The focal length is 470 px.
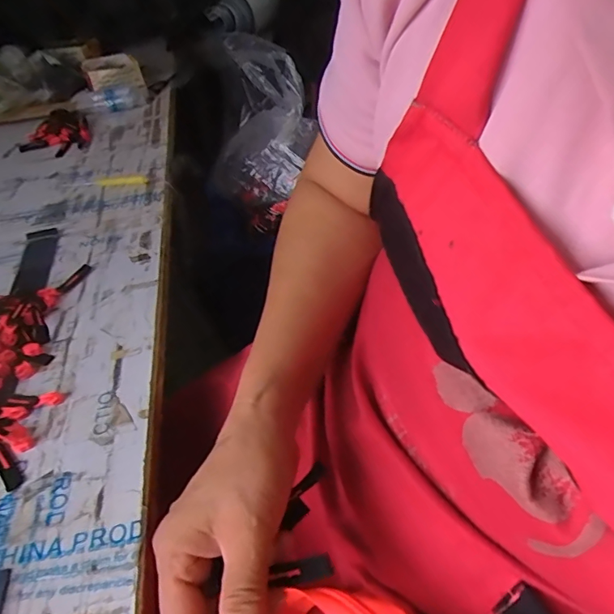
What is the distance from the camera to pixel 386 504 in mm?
291

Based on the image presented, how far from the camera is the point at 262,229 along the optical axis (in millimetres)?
832

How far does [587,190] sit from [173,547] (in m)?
0.25

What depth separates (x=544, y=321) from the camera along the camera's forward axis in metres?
0.17

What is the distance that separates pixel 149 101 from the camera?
2.903ft

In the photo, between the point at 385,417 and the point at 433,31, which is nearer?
the point at 433,31

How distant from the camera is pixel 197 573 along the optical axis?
0.24m

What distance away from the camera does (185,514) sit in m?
0.25

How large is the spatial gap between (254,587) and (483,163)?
0.21 metres

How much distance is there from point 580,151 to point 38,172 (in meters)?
0.75

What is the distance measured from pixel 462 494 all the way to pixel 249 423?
12.2 cm

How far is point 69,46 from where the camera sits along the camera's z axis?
0.99 m

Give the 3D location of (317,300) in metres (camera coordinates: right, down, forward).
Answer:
(0.007, -0.004, 0.325)

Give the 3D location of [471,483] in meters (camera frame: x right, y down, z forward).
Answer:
(0.084, 0.091, 0.239)

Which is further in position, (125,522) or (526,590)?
(125,522)

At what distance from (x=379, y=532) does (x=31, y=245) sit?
524mm

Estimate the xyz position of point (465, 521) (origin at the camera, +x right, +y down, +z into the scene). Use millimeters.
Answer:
(86, 116, 254)

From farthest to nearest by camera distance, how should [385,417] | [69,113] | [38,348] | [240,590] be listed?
[69,113], [38,348], [385,417], [240,590]

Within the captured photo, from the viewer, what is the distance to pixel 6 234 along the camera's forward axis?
0.60 metres

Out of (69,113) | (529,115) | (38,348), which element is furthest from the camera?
(69,113)

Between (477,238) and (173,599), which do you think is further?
(173,599)

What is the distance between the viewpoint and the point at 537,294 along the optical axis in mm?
171

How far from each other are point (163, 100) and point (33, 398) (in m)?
0.67
